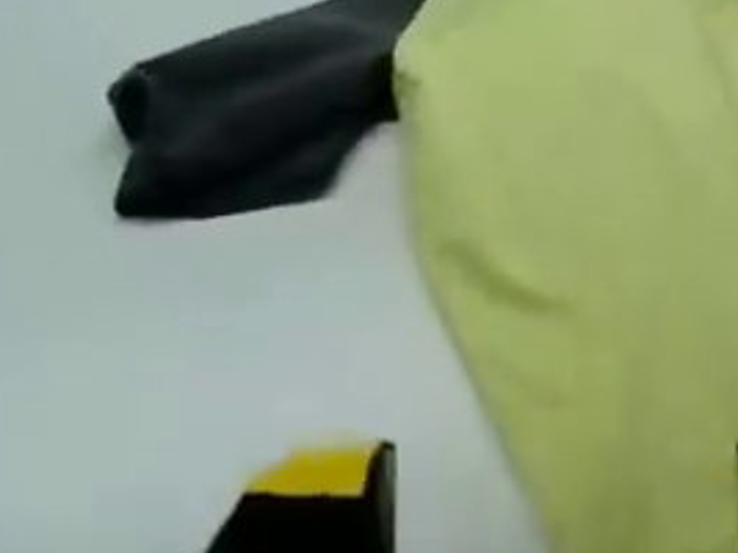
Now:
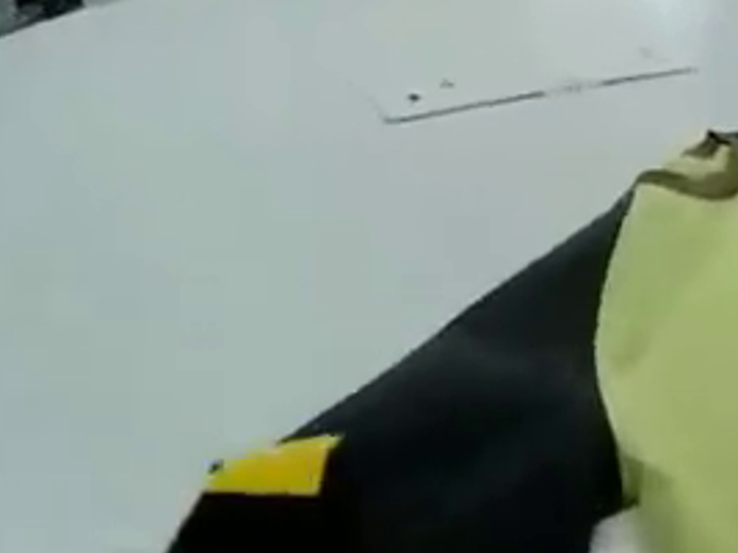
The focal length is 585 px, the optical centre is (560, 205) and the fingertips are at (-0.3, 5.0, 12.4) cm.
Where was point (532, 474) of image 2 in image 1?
[322, 75]
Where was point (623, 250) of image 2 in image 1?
out of view
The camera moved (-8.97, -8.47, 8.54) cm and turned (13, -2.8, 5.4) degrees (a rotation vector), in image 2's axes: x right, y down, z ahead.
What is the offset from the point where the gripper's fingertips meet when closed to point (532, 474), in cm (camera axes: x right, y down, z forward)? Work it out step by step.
In image 1: (322, 75)
Lens distortion: too large to triangulate
Depth ≈ 19.0 cm
Right of the camera ≈ -1.0 cm
Down from the camera ≈ 9.4 cm
Offset = (right, down, depth) − fingertips = (-1.0, 9.4, 19.0) − (-0.3, 5.0, 12.4) = (-0.7, 4.4, 6.6) cm
Would closing now pinch that exact spot? no
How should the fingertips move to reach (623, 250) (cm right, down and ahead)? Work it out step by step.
In image 1: out of view, so can't triangulate
Depth ≈ 31.0 cm
Right of the camera = (x − centre x) × depth / focal length = (623 − 560) × 31.0 / 585 = 3.3 cm
Down from the camera = (y − centre y) × depth / focal length = (250 − 205) × 31.0 / 585 = 2.4 cm
Offset = (right, down, depth) − fingertips = (3.3, 2.4, 31.0) − (-0.3, 5.0, 12.4) = (3.6, -2.6, 18.6) cm
Would closing now pinch that exact spot? no
